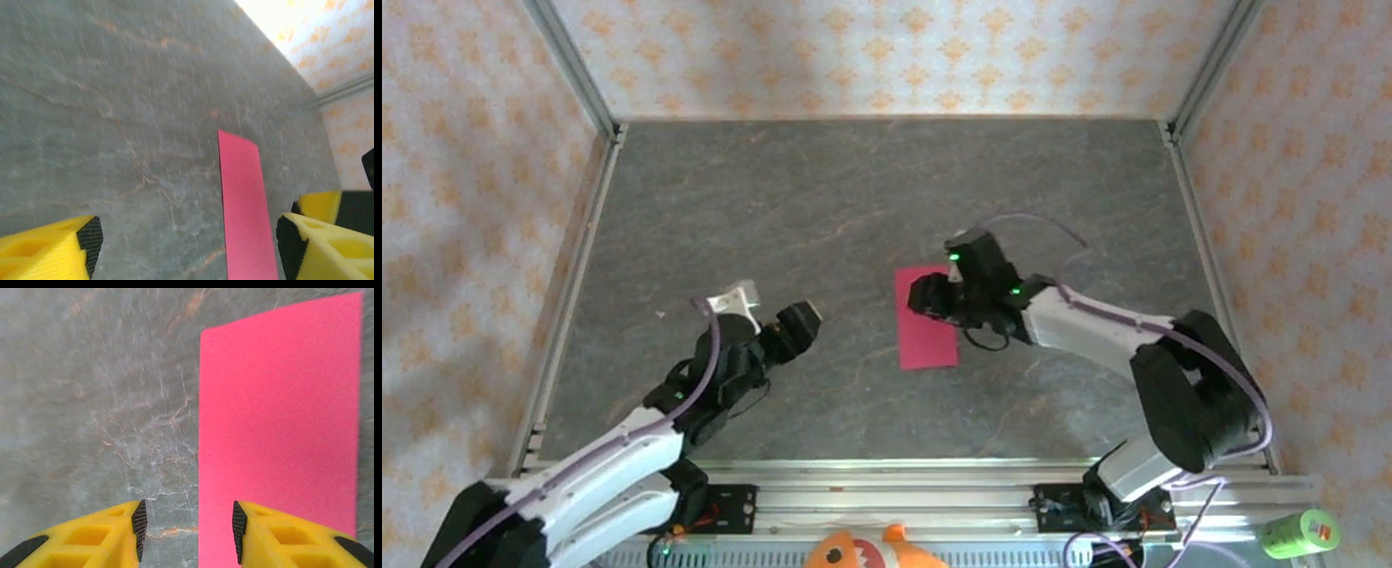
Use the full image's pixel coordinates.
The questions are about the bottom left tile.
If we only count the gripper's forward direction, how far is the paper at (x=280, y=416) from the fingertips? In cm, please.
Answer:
5.8 cm
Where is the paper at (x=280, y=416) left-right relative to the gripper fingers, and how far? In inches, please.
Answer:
Right by 2.2 in
